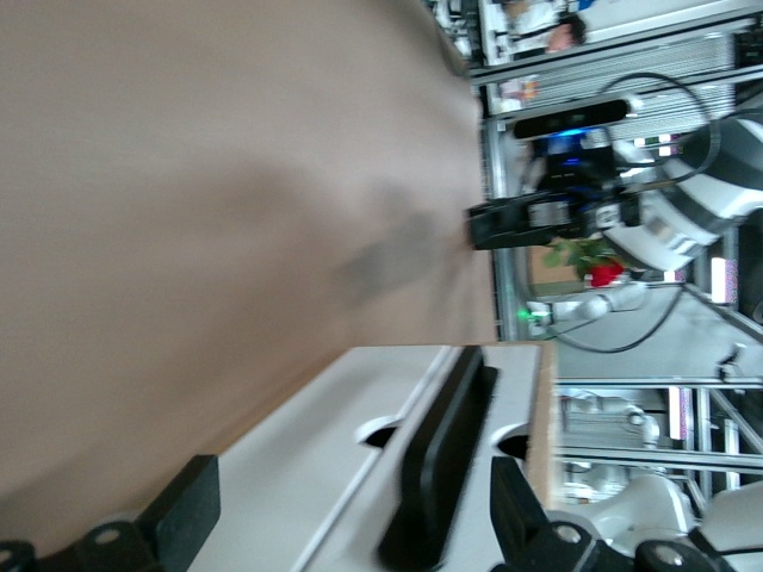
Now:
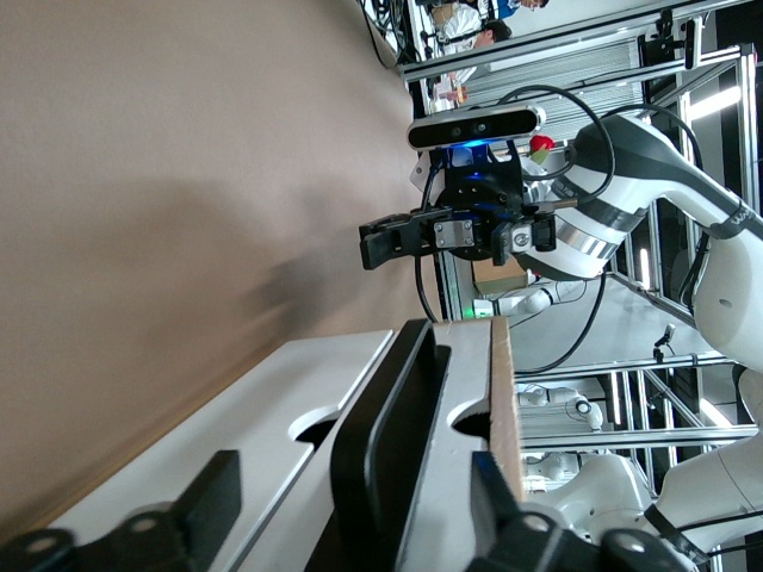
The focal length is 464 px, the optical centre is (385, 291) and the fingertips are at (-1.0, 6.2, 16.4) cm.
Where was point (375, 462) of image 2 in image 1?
[432, 473]
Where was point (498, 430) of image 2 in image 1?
[534, 455]
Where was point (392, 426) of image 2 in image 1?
[448, 440]
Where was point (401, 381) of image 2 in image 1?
[457, 401]
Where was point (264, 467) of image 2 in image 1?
[336, 466]
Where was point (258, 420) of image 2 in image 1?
[329, 422]
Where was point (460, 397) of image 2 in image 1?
[505, 419]
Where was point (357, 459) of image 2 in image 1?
[415, 468]
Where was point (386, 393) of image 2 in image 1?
[444, 410]
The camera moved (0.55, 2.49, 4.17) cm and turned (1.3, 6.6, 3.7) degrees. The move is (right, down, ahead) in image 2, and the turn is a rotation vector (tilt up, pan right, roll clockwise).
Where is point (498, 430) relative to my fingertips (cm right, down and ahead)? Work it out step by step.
Match in image 1: (534, 455)
Lens distortion: small
With the camera's turn undone = (534, 455) rotated by (-1.3, -6.6, -3.7) degrees = (488, 454)
Shift in y = 454 - 430 = 24 px
Pixels from centre = 454 - 291 = 163 px
Depth = (focal length × move down - pixels from centre × move ahead) / shift = (464 × 2.49 - 163 × 4.17) / 24 = (1155.36 - 679.71) / 24 = 475.65 / 24 = 19.8 cm
Right of the camera = (x - centre x) × depth / focal length = (498 - 385) × 19.8 / 464 = 4.8 cm
Down from the camera = (y - centre y) × depth / focal length = (430 - 291) × 19.8 / 464 = 5.9 cm
Offset = (right, down, depth) - fingertips = (4.8, 5.9, 19.8) - (-1.0, 6.2, 16.4) = (5.8, -0.3, 3.4) cm
Between the fingers? no
